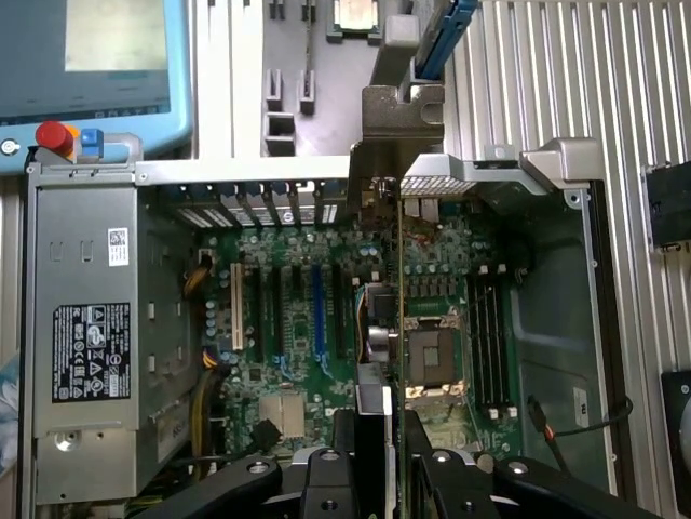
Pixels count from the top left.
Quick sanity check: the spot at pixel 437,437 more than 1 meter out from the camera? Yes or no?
no
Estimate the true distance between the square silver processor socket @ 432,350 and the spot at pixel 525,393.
A straight line from the square silver processor socket @ 432,350 to the spot at pixel 525,393 would be 0.103 meters long.
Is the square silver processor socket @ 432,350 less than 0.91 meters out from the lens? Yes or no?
yes
